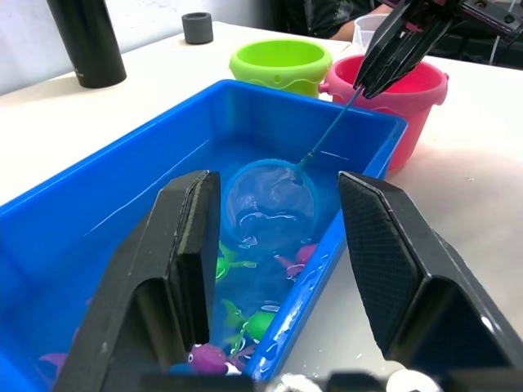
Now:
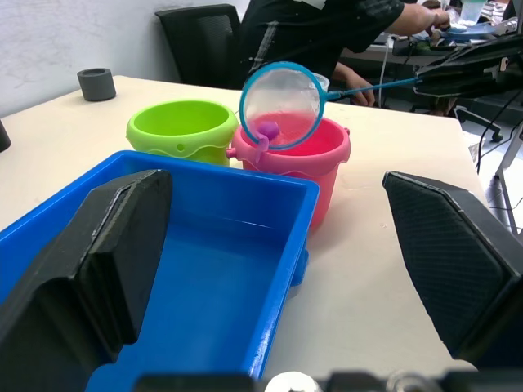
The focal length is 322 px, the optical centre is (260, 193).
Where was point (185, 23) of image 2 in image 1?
out of view
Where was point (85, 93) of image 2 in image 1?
[187, 36]
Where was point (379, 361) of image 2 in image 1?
hidden
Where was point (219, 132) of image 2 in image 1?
[314, 68]
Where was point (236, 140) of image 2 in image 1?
[330, 76]
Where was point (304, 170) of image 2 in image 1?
[394, 107]
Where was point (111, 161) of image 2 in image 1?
[214, 86]
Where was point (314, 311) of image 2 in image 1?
hidden
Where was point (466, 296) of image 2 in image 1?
on the gripper
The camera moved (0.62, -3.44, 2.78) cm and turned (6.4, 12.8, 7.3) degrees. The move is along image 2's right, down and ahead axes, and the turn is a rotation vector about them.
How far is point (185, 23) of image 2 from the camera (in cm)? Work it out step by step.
In image 1: out of view, so can't triangulate
Estimated depth ≈ 97.0 cm
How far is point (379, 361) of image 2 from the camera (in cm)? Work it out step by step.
In image 1: hidden, so can't triangulate
Estimated depth ≈ 22.0 cm
